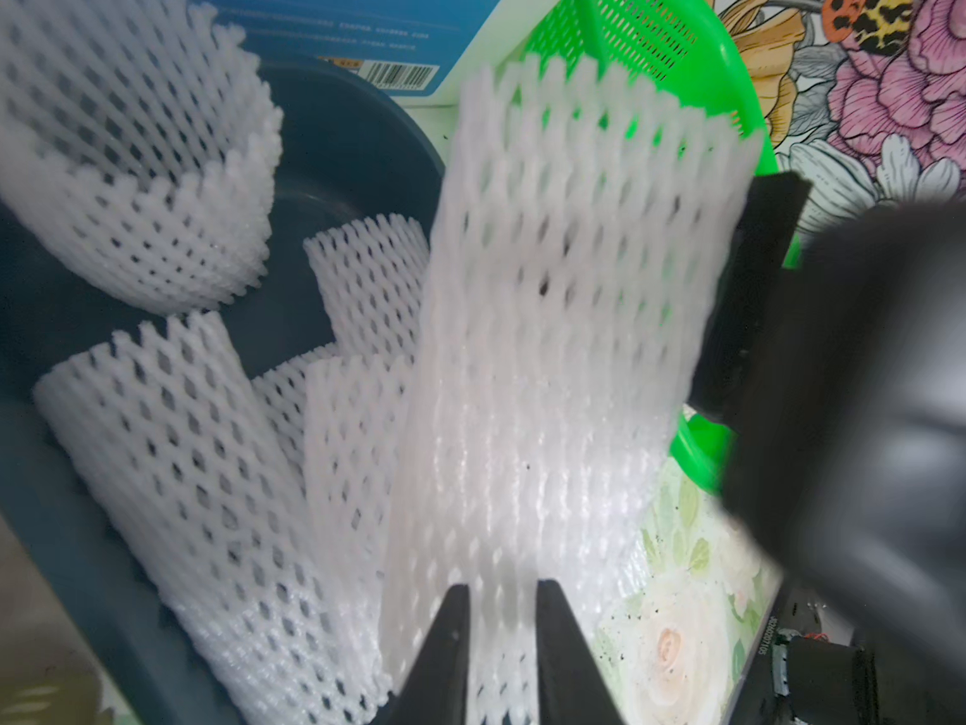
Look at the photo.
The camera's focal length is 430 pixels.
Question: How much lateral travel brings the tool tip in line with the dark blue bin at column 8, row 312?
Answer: Roughly 16.5 centimeters left for the dark blue bin at column 8, row 312.

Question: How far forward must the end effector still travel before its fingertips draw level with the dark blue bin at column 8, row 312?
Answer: The dark blue bin at column 8, row 312: 7.1 centimeters.

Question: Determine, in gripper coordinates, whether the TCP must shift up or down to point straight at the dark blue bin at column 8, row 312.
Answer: To aim directly at the dark blue bin at column 8, row 312, the end effector must shift, in its own frame, up.

